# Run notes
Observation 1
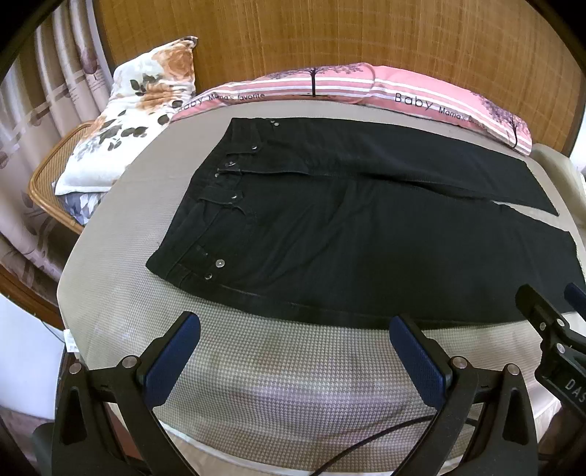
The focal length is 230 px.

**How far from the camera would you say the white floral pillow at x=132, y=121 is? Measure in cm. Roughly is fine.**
49

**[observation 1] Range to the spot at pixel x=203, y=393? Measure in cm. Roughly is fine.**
16

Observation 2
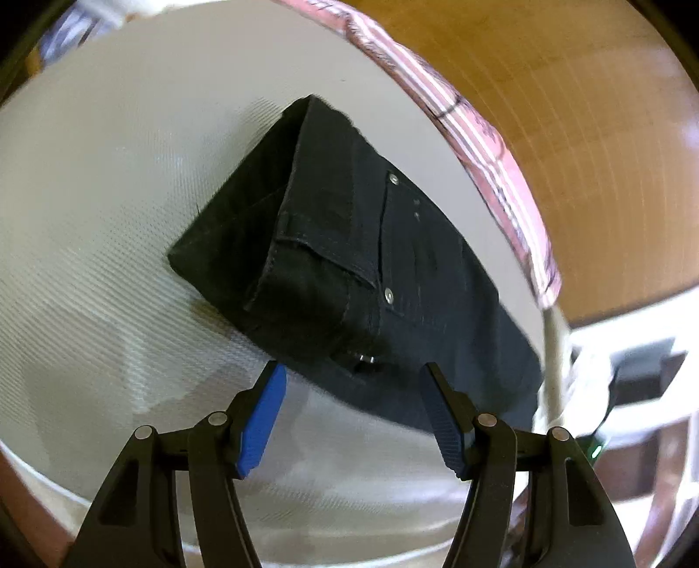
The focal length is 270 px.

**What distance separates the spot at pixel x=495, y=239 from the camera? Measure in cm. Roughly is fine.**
51

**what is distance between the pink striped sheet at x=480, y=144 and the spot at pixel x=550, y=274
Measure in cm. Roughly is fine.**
47

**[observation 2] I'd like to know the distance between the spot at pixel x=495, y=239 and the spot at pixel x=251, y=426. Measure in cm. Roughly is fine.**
58

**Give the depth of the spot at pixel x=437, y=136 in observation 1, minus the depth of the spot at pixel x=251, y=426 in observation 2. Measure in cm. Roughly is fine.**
30

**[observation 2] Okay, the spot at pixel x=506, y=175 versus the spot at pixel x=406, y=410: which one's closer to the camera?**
spot at pixel x=406, y=410

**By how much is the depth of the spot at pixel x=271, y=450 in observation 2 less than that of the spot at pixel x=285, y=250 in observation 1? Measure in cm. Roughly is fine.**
8

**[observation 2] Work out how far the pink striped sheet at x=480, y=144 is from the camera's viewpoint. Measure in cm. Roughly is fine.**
43

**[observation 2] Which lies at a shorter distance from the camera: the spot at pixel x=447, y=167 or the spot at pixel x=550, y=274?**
spot at pixel x=447, y=167

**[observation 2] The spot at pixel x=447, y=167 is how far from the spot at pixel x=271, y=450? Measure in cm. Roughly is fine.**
48

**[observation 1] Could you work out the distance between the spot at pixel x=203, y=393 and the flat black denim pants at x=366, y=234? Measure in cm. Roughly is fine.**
23

